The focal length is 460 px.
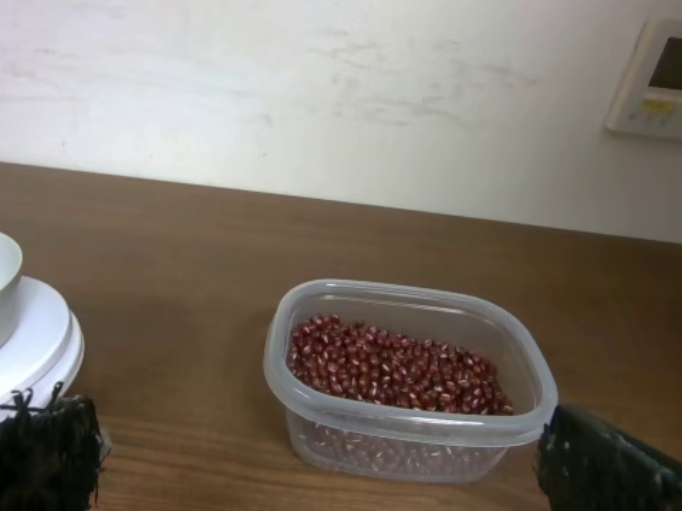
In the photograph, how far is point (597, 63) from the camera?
1.779 ft

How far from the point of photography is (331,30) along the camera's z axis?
0.53m

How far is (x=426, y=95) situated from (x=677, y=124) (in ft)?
1.00

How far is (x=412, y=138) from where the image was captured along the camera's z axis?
0.59 m

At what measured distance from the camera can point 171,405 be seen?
11.80 inches

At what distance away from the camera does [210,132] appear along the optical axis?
1.908 feet

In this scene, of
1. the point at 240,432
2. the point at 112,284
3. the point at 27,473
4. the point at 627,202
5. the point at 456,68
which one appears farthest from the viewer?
the point at 627,202

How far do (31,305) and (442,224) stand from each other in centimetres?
46.3

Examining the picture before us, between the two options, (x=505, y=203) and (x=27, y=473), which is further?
(x=505, y=203)

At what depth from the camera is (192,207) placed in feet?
1.82

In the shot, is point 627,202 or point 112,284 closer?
point 112,284

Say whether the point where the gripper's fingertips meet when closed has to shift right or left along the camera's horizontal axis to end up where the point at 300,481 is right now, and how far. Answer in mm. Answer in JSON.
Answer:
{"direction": "left", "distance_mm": 20}

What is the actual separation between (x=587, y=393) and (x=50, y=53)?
26.24 inches

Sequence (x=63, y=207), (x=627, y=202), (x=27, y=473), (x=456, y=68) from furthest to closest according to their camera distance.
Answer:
(x=627, y=202) → (x=456, y=68) → (x=63, y=207) → (x=27, y=473)

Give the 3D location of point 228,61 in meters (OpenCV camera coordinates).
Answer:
(-0.134, -0.230, 0.542)

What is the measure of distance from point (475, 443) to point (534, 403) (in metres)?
0.05

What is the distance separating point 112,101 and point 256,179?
7.88 inches

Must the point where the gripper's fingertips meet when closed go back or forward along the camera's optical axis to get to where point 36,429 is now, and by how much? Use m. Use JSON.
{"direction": "back", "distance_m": 0.021}

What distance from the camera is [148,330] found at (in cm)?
35.9

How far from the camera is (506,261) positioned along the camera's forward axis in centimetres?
53.9

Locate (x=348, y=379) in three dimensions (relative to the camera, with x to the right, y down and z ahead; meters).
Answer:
(0.004, 0.073, 0.270)

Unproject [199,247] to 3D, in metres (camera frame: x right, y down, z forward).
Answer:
(-0.148, -0.008, 0.477)

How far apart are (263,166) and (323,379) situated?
0.40 metres

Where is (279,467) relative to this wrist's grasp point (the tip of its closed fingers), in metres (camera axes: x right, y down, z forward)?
(-0.034, 0.091, 0.177)

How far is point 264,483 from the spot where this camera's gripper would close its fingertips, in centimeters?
19.7

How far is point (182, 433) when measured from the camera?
28.3 centimetres

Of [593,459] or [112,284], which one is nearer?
[593,459]
